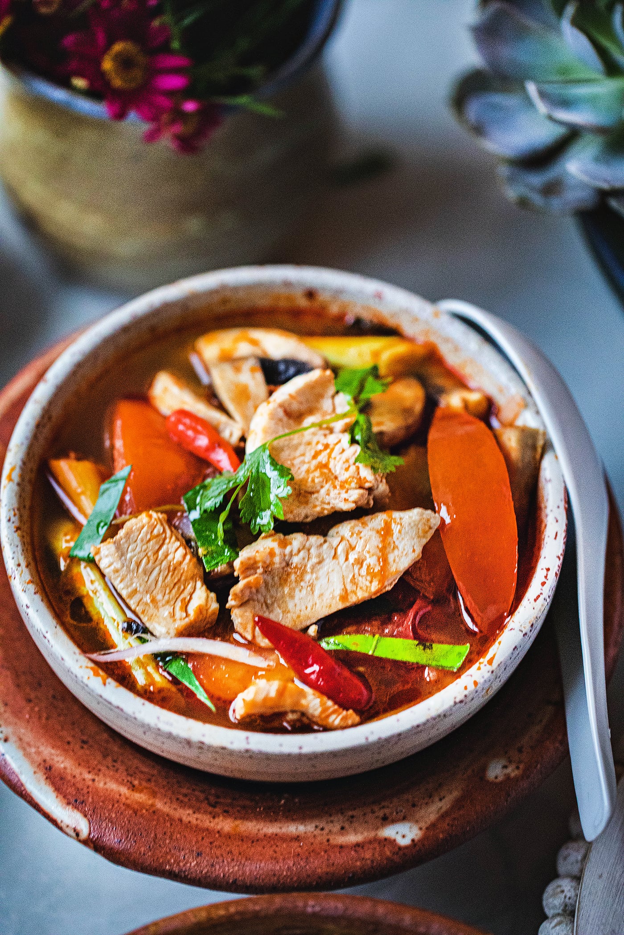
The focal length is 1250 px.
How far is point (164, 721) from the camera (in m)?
0.294
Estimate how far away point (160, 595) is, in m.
0.316
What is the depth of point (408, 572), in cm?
32.6
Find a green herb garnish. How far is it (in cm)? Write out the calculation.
Position in the image: (277, 474)
Edges: (196, 538), (387, 384)
Apparent size = sqrt((387 - 196)^2 + (538 - 384)^2) = 245 px
Real size ≈ 6.3 cm
Distance from the camera = focal length * real size / apparent size = 1250 * 6.3 / 245 = 32.1 cm
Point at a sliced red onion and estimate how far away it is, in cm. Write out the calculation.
Position in the image: (186, 648)
Edges: (85, 653), (274, 653)
Apparent size = 274 - 85 = 189 px
Real size ≈ 4.7 cm
Distance from the camera = focal length * real size / apparent size = 1250 * 4.7 / 189 = 31.1 cm
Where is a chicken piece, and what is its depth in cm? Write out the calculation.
Position in the image: (325, 569)
Edges: (227, 605), (439, 522)
Apparent size = sqrt((439 - 227)^2 + (605 - 522)^2) = 228 px
Real size ≈ 5.8 cm
Distance from the camera = focal length * real size / apparent size = 1250 * 5.8 / 228 = 31.8 cm
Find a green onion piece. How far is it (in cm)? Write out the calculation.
Position in the image: (401, 650)
Edges: (319, 640), (465, 657)
Apparent size = sqrt((465 - 319)^2 + (657 - 640)^2) = 147 px
Real size ≈ 3.7 cm
Distance from the camera = focal length * real size / apparent size = 1250 * 3.7 / 147 = 31.5 cm
